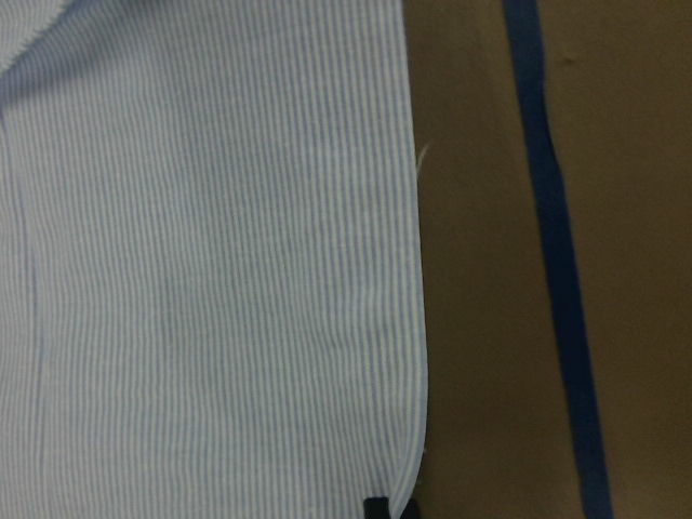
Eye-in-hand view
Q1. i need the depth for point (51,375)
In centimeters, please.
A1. Approximately 21.7 centimeters.

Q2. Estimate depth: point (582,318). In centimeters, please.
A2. Somewhere near 17.3 centimeters.

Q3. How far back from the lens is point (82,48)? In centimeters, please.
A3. I'd say 19.4 centimeters.

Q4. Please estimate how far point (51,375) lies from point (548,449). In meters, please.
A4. roughly 0.206 meters

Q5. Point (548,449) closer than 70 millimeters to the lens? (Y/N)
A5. N

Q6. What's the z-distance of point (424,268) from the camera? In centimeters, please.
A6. Roughly 18.2 centimeters from the viewpoint.

